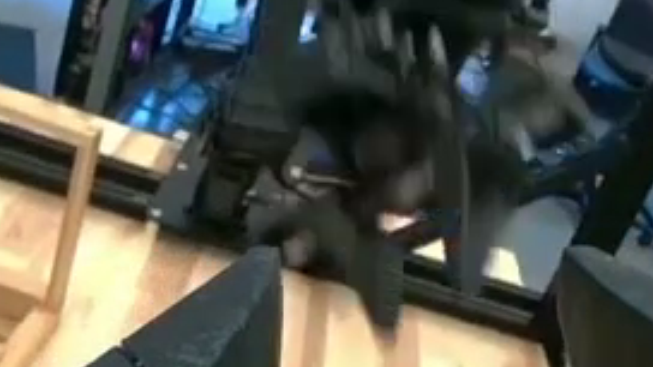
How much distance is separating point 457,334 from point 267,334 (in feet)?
2.458

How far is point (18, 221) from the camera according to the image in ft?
2.390

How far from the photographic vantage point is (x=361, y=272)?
381 millimetres

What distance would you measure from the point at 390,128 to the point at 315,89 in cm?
4.7

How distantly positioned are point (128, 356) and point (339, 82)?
297mm

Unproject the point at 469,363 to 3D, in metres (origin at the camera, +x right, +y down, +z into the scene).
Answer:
(0.142, 0.177, 0.772)

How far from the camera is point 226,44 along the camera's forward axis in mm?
3479

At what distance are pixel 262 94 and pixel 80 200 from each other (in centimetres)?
20.7

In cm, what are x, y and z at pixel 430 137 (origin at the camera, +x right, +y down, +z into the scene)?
(5.2, -2.3, 38.1)

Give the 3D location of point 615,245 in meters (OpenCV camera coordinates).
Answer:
(0.295, 0.063, 0.785)

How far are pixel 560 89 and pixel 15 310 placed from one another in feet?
1.487

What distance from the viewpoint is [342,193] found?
399mm

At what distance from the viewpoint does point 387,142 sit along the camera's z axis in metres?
0.391

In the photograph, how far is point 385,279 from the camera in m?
0.369

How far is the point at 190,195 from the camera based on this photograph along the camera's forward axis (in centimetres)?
81.5

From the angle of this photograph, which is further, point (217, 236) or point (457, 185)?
point (217, 236)

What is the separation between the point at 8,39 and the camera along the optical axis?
10.129 feet

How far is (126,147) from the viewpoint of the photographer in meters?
0.896

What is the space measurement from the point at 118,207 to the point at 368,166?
0.462 metres
